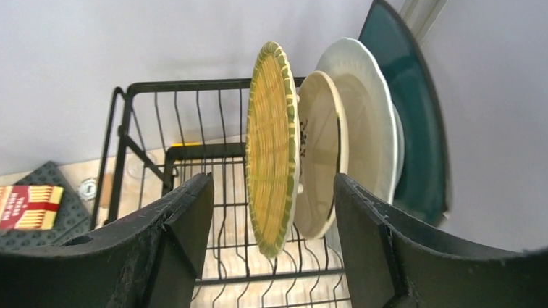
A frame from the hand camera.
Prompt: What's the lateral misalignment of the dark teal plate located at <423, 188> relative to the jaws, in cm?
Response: right: 9 centimeters

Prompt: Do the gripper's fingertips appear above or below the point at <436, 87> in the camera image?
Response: below

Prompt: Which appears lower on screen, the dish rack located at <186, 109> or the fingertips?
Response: the fingertips

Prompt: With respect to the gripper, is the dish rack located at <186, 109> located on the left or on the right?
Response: left

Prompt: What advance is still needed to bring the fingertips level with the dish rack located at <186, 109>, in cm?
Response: around 27 centimeters

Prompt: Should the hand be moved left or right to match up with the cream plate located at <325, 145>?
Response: right

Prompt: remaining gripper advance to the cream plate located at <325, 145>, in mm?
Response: around 71 millimeters

